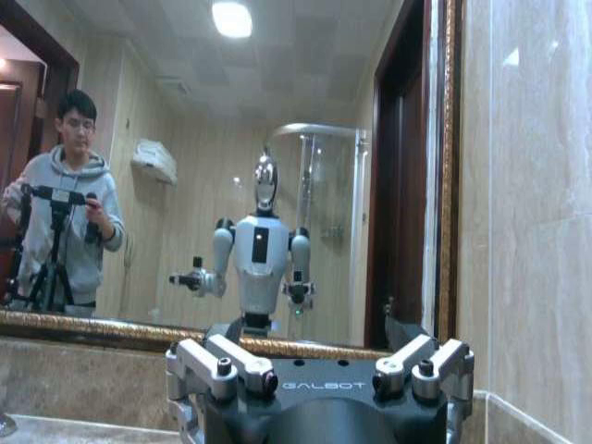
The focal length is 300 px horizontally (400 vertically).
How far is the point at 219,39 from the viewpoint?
5.199 ft

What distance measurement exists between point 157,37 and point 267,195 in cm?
101.4

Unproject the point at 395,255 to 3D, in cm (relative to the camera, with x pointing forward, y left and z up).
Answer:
(124.9, -40.2, -8.5)

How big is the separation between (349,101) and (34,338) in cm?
168.1

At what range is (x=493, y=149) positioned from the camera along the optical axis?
2.434ft

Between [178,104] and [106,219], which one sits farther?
[178,104]

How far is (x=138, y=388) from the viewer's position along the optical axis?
2.291 ft

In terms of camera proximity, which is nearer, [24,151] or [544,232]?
[544,232]

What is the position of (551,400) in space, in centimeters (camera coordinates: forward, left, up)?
(54.6, -46.3, -23.5)

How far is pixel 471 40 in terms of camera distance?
861 mm

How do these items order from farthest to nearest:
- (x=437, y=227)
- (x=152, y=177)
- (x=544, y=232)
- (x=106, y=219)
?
1. (x=152, y=177)
2. (x=106, y=219)
3. (x=437, y=227)
4. (x=544, y=232)

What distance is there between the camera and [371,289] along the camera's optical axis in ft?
4.16

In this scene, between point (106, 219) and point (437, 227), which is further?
point (106, 219)

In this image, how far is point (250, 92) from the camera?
184.7 centimetres

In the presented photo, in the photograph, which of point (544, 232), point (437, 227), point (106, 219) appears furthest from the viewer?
point (106, 219)

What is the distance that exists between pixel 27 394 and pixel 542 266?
1.13 m

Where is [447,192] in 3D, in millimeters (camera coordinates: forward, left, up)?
(849, -421, 75)

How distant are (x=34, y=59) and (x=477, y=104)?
1913 millimetres

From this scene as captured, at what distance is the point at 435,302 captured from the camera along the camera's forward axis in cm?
74.9

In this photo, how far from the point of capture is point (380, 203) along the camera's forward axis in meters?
1.30

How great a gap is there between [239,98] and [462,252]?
150.7cm

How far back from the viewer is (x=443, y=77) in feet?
2.90

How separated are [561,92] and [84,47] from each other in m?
2.00
